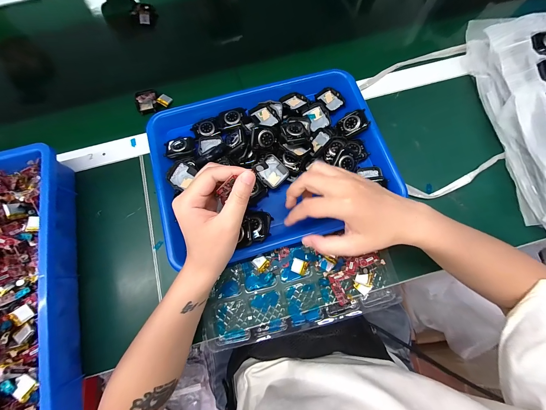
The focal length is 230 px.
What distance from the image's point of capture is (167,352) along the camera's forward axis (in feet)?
0.83

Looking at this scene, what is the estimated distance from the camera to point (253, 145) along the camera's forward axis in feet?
1.08

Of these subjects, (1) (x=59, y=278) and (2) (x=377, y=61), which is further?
(2) (x=377, y=61)

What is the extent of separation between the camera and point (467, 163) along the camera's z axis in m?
0.35

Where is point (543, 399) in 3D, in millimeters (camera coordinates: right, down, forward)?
(216, 155, 188)

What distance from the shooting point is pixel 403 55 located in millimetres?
865

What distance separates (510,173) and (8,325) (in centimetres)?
71.3

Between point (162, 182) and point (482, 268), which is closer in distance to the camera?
point (482, 268)

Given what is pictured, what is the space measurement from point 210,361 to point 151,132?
1.535ft

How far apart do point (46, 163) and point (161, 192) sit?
0.15 meters

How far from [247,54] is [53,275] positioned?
1.07 m

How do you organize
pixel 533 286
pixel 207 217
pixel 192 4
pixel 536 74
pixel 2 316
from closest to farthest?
pixel 207 217
pixel 533 286
pixel 2 316
pixel 536 74
pixel 192 4

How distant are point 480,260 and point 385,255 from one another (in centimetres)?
9.8

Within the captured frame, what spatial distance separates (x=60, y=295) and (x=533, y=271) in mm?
551

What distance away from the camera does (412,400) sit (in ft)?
0.72

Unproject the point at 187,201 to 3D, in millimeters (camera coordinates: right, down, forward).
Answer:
(-76, -3, 210)

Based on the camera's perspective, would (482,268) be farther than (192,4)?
No

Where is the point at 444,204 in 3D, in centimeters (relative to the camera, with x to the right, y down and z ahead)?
(25.3, 0.0, 34.6)

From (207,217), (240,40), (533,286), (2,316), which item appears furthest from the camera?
(240,40)

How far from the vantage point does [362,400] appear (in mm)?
239

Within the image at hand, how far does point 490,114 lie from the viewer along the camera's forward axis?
14.79 inches

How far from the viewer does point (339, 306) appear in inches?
12.34

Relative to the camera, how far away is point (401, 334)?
0.47 metres
